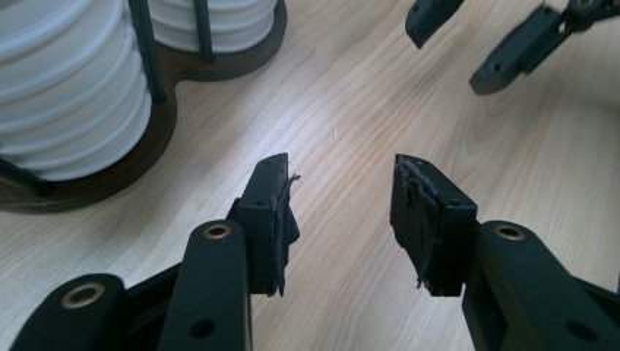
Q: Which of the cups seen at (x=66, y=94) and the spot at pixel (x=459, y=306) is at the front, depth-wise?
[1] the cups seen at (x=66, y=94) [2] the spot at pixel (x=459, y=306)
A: [1]
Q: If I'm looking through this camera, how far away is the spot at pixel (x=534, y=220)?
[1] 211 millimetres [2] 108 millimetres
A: [1]
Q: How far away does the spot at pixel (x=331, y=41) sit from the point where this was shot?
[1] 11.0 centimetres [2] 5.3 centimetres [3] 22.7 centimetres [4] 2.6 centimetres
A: [3]
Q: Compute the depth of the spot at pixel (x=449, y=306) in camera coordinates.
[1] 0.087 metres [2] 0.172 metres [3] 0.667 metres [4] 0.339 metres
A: [2]
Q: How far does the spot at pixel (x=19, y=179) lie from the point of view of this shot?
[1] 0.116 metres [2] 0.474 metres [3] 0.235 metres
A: [1]
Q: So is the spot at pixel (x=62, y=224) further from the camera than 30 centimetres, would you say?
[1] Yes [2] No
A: [2]
